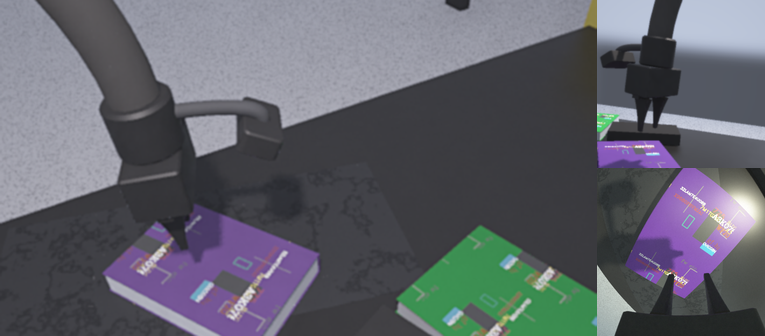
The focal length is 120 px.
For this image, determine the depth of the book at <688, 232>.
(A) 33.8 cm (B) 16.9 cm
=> B
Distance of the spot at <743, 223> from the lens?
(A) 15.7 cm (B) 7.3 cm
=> A
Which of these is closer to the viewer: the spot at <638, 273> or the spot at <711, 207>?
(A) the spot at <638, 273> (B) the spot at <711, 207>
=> B
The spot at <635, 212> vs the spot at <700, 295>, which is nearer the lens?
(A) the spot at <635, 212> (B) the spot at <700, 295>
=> A
